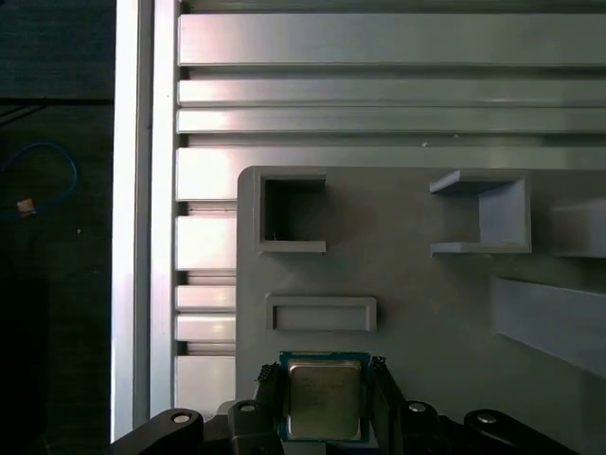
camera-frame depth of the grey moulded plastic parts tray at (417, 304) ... 0.206 meters.
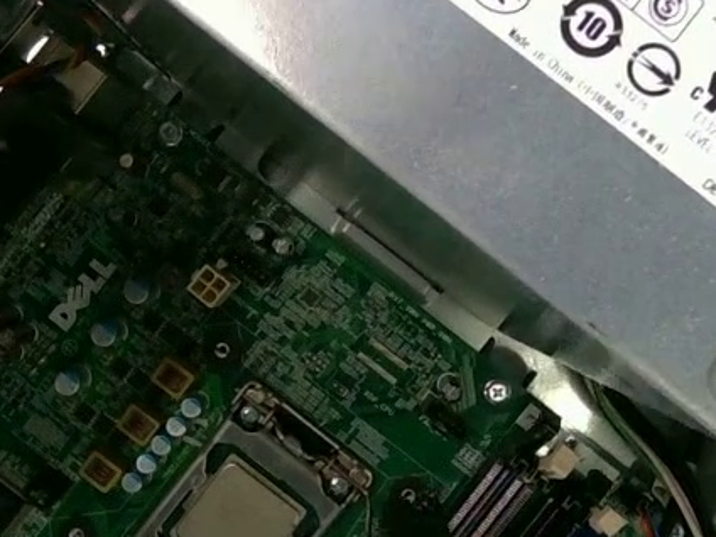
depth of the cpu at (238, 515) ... 0.208 meters.
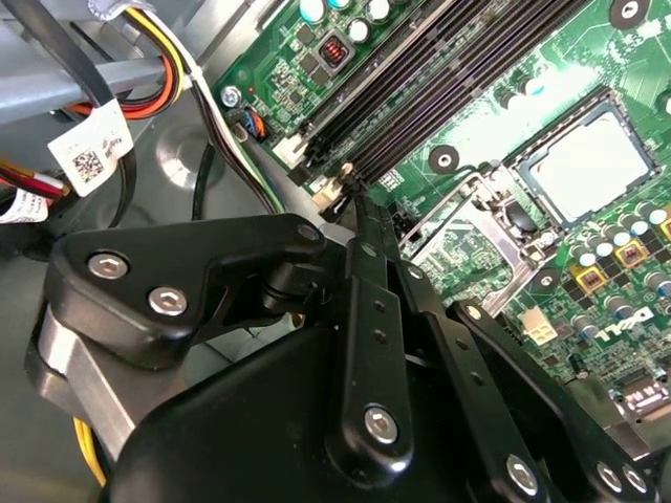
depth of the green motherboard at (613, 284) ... 0.186 meters.
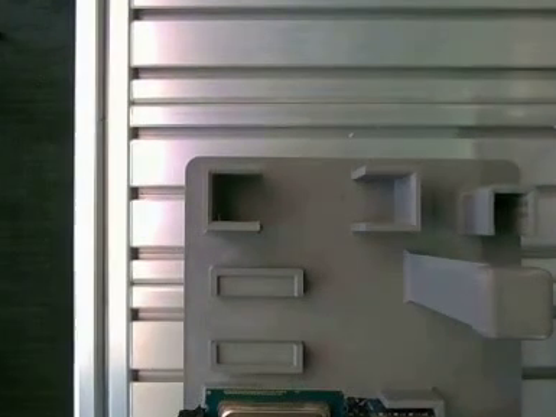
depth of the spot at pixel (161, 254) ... 0.374 meters.
